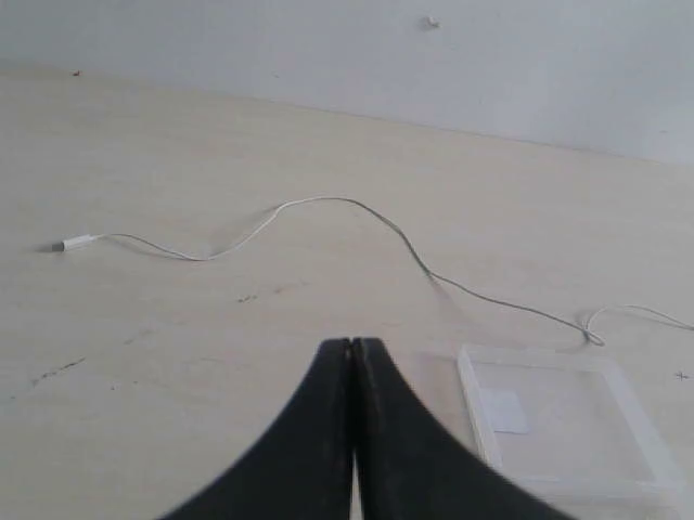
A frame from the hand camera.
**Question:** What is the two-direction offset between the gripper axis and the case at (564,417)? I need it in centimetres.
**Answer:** It's 13.8 centimetres to the right and 15.7 centimetres down.

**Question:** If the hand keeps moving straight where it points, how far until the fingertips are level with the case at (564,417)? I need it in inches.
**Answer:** It's 7.1 inches.

